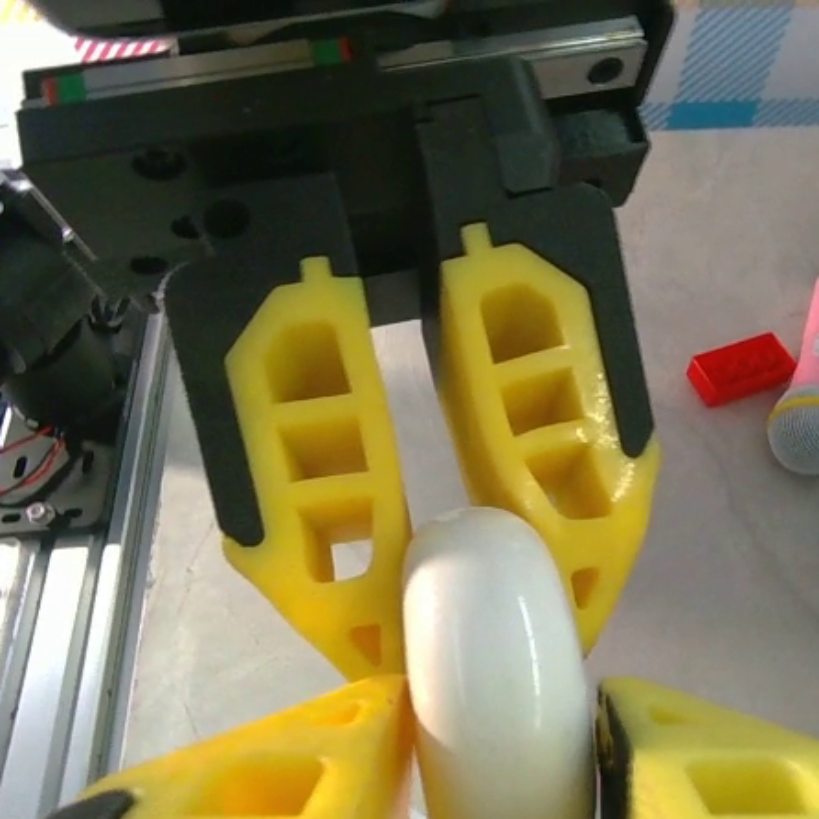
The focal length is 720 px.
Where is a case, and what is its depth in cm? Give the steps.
Position in the image: (493, 641)
Endpoints: (413, 709), (587, 684)
Span in the image = sqrt((587 - 413)^2 + (709 - 684)^2) = 176 px
True span: about 2.0 cm
Distance = focal length * true span / span in the image = 720 * 2.0 / 176 = 8.2 cm
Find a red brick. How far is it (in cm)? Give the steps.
Position in the image: (737, 370)
Endpoints: (692, 385), (790, 354)
Span in the image = sqrt((790 - 692)^2 + (385 - 354)^2) = 103 px
True span: about 7.0 cm
Distance = focal length * true span / span in the image = 720 * 7.0 / 103 = 48.9 cm
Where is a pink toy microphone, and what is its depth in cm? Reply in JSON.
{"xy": [816, 379], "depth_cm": 45.2}
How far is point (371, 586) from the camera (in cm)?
10.0
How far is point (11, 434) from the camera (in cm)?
44.4
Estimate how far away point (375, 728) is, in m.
0.075
